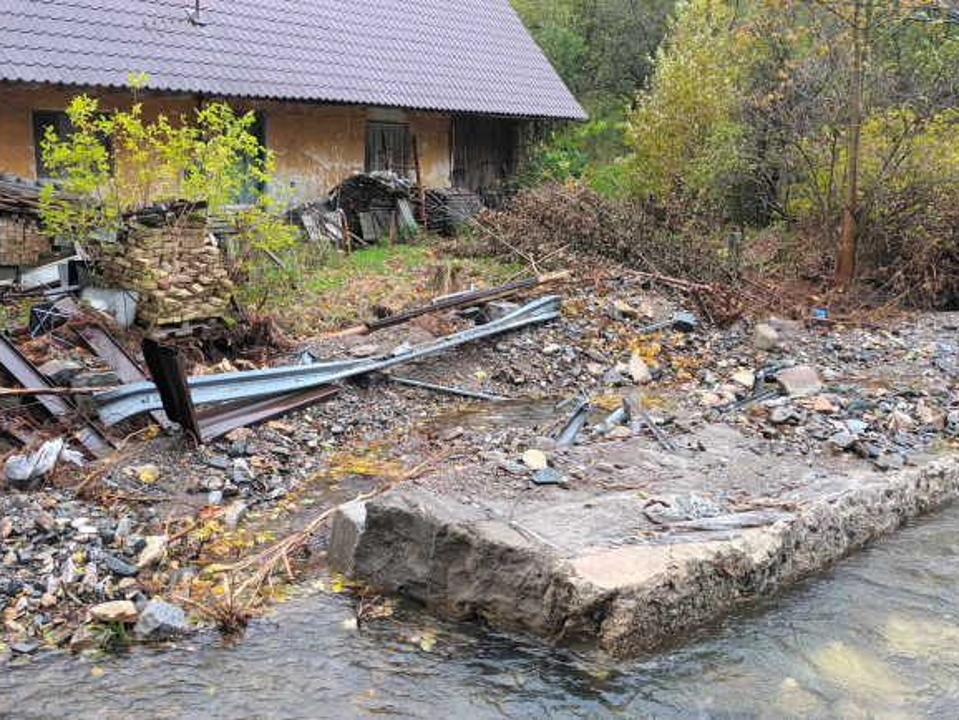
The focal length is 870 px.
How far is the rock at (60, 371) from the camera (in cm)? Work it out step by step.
Endpoints: (38, 367), (82, 370)
Real size ~ 37.6 cm
Size in pixels = sqrt((82 - 38)**2 + (370 - 367)**2) = 44 px
Depth = focal length * real size / size in pixels = 870 * 37.6 / 44 = 743.5 cm
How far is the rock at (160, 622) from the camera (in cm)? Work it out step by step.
Endpoints: (134, 625), (188, 625)
Real size ~ 28.0 cm
Size in pixels = 188 - 134 = 54 px
Depth = focal length * real size / size in pixels = 870 * 28.0 / 54 = 451.1 cm
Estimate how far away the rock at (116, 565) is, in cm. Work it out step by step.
Endpoints: (95, 554), (135, 575)
Real size ~ 25.7 cm
Size in pixels = sqrt((135 - 95)**2 + (575 - 554)**2) = 45 px
Depth = focal length * real size / size in pixels = 870 * 25.7 / 45 = 496.9 cm
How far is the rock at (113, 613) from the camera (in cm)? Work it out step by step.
Endpoints: (87, 612), (139, 612)
Real size ~ 26.5 cm
Size in pixels = 139 - 87 = 52 px
Depth = focal length * real size / size in pixels = 870 * 26.5 / 52 = 443.4 cm
